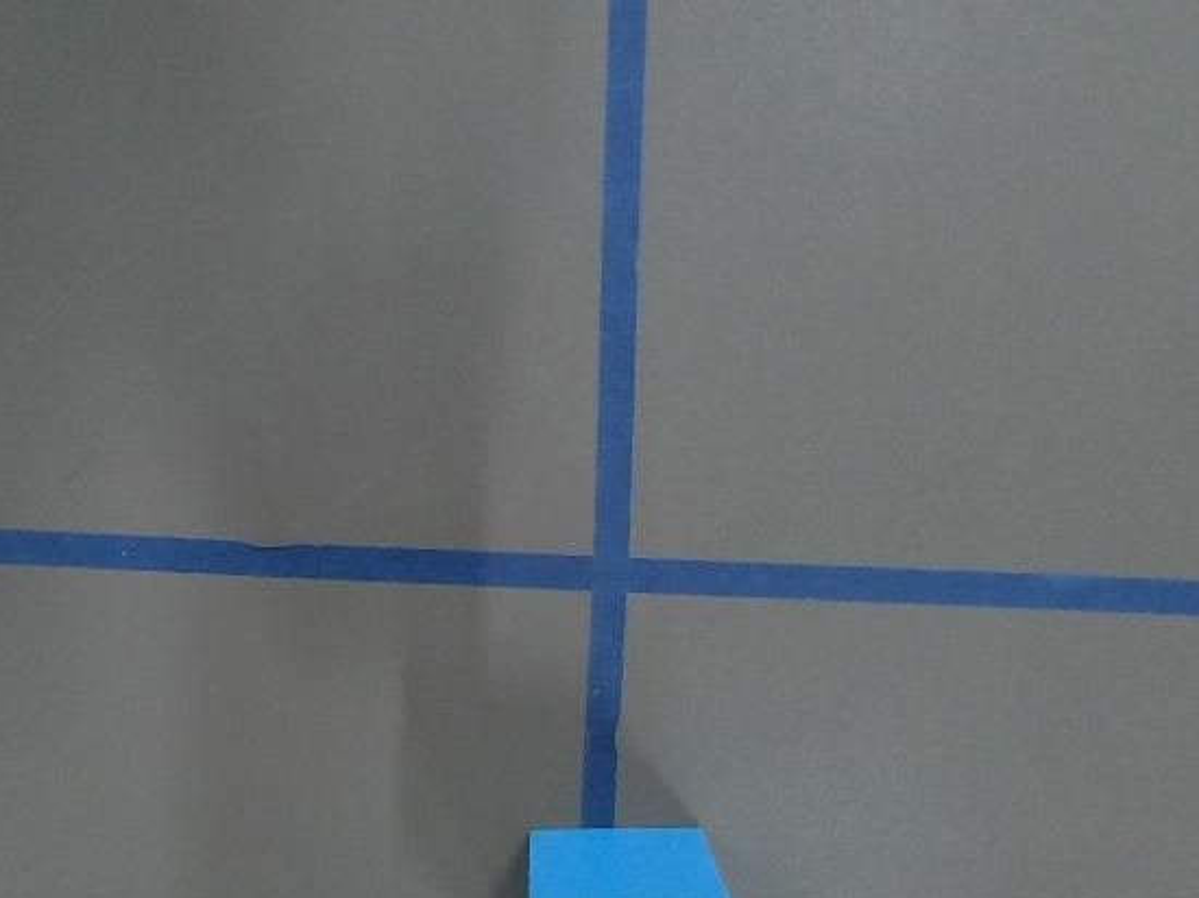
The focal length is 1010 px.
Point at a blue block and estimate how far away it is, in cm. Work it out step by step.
Pixel: (583, 870)
Opposite edges: (530, 872), (718, 872)
Apparent size = 718 - 530 = 188 px
Physical size ~ 4.9 cm
Depth = focal length * physical size / apparent size = 1010 * 4.9 / 188 = 26.3 cm
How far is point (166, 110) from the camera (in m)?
0.271
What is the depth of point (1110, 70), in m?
0.265
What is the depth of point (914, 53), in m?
0.265
